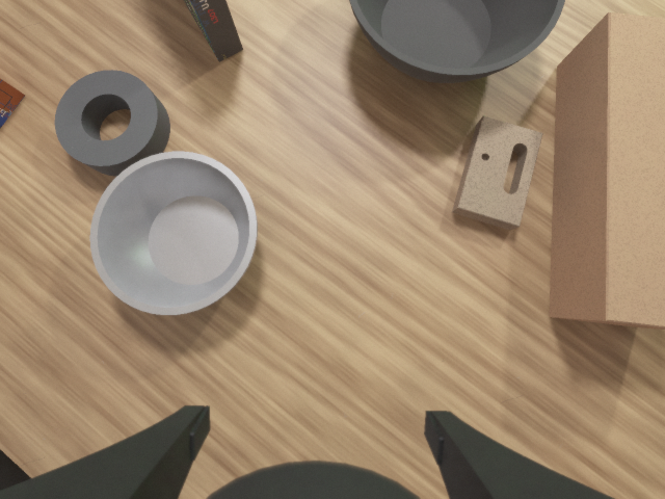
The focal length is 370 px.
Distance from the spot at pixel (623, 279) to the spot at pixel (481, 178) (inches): 3.7
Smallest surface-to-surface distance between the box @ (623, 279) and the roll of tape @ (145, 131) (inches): 10.4
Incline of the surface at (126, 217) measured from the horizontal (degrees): 63
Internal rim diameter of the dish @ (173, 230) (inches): 3.5
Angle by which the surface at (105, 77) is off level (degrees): 0
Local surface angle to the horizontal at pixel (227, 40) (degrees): 90
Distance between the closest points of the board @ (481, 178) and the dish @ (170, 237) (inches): 5.0
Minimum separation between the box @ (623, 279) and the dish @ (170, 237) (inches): 7.4
